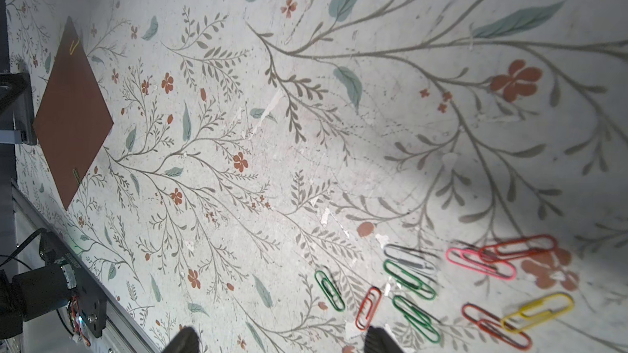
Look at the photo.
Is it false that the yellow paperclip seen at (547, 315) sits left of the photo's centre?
yes

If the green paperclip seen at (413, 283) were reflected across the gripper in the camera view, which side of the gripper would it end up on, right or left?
left

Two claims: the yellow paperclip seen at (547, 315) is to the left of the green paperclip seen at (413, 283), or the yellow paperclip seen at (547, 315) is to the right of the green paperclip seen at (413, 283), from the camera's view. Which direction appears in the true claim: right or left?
right

